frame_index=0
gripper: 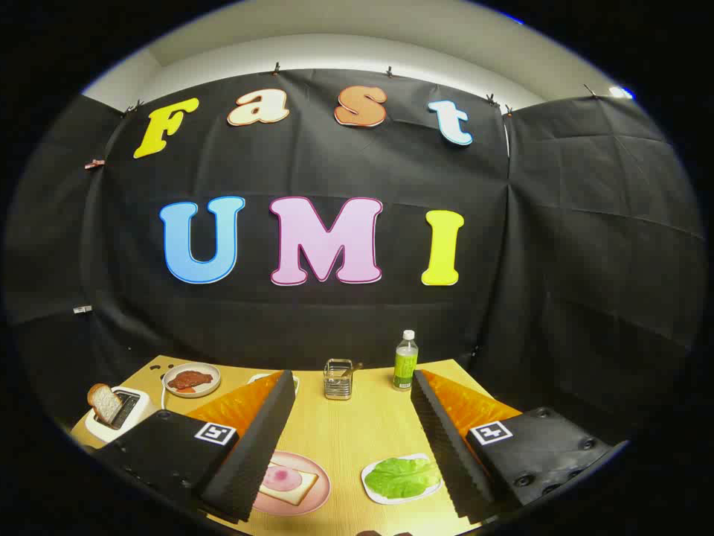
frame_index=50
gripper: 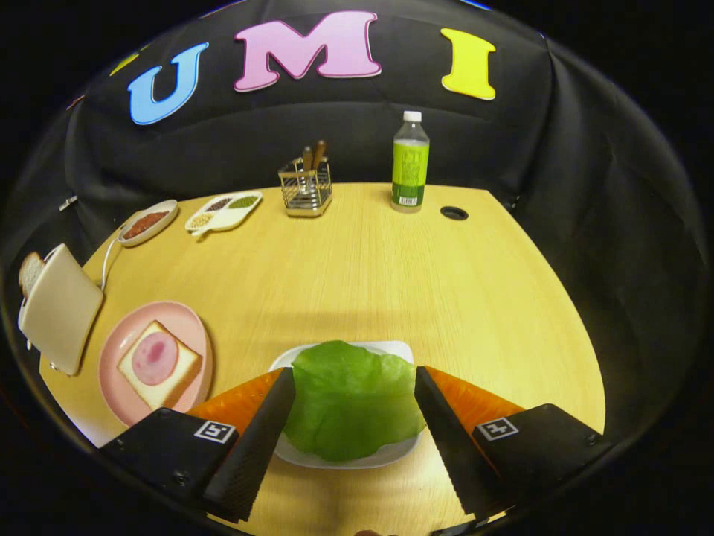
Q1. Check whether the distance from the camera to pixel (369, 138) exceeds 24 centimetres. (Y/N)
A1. Y.

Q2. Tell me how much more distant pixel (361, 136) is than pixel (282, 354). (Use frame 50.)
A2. 32.8 centimetres.

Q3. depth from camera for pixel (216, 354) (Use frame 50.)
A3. 23.0 centimetres.

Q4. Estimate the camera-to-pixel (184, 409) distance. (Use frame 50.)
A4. 16.0 centimetres.

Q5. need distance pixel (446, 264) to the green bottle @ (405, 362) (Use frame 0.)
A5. 47.1 centimetres.

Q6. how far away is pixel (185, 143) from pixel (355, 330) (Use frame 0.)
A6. 108.2 centimetres.

